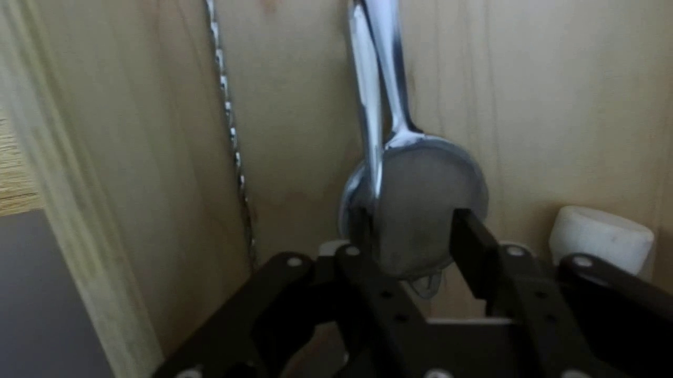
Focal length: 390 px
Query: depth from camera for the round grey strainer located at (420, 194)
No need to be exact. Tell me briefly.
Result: Maybe 18 cm.
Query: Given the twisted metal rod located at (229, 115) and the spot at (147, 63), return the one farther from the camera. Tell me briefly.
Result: The twisted metal rod located at (229, 115) lies farther out.
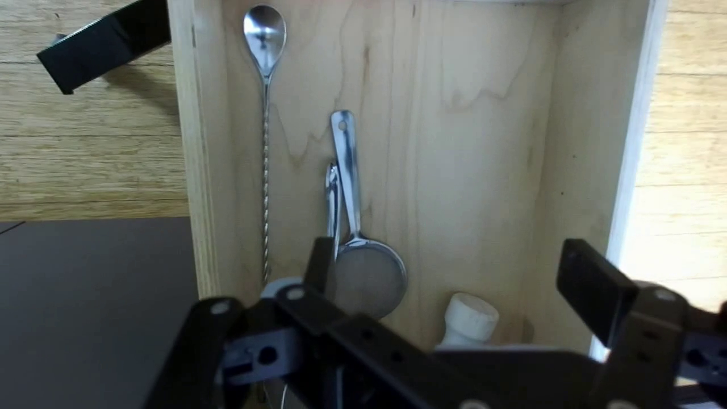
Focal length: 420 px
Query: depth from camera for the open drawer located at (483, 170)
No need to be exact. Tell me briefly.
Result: Maybe 33 cm.
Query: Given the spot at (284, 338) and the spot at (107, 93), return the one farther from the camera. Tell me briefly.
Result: The spot at (107, 93) lies farther out.
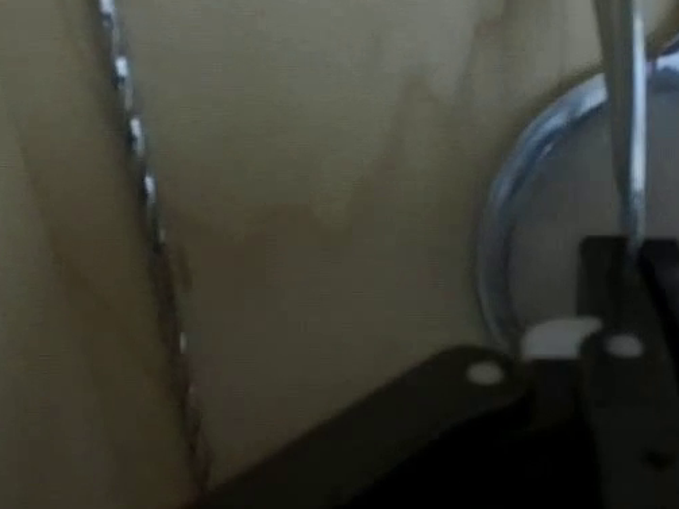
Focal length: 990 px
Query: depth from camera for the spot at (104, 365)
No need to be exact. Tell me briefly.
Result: Maybe 19 cm.
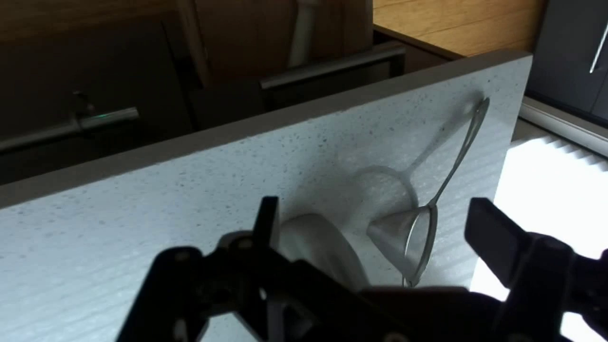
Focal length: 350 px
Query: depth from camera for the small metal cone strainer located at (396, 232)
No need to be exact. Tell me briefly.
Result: Maybe 40 cm.
